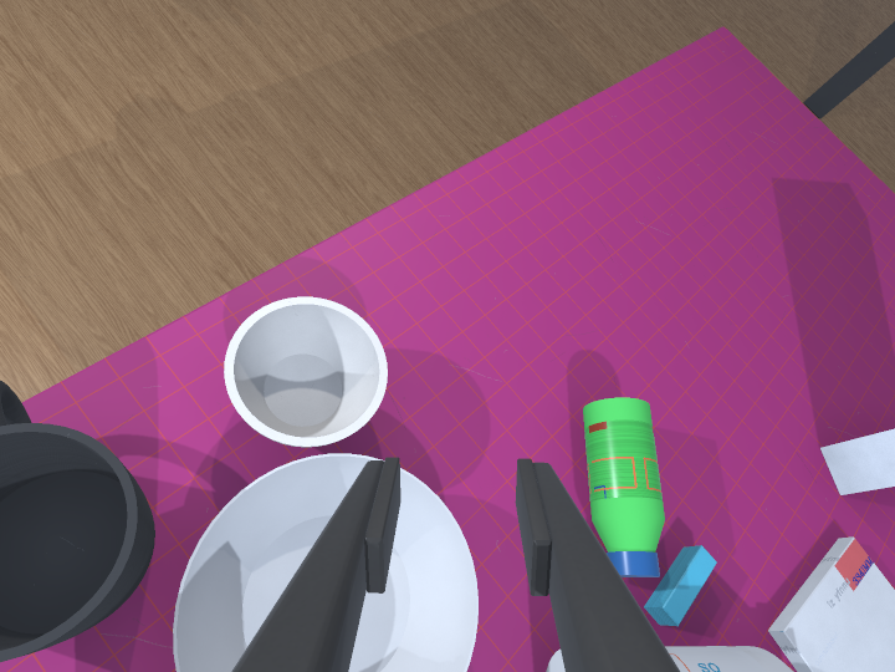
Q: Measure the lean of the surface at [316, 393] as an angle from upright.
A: 90 degrees
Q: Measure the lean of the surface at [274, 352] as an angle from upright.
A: 30 degrees
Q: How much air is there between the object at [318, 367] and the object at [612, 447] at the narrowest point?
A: 14.2 centimeters
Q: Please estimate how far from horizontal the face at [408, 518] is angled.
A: 49 degrees
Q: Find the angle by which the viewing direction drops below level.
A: 60 degrees
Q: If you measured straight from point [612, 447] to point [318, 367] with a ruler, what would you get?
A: 19.0 centimeters
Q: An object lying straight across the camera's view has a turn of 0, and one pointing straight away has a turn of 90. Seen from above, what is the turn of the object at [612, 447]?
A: 88 degrees
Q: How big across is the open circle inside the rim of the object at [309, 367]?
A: 7.7 centimeters
